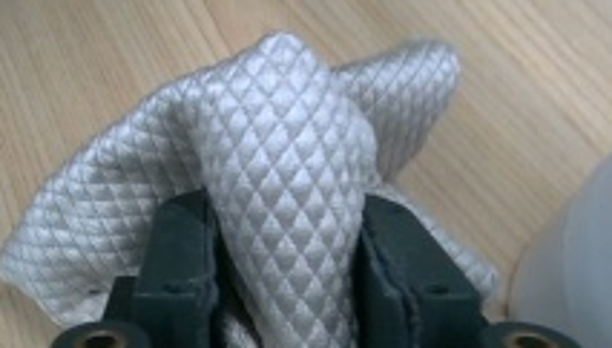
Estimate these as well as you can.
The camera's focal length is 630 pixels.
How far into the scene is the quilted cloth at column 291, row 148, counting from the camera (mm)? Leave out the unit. 80
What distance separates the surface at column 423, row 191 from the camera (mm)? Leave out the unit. 149
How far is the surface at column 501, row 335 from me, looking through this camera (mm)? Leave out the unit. 70
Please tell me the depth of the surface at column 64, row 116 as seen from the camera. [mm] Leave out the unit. 145
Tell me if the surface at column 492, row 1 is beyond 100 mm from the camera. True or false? True
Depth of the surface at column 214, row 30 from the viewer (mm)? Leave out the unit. 169
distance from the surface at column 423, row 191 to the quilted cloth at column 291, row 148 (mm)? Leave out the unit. 74
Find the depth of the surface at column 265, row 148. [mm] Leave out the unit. 80
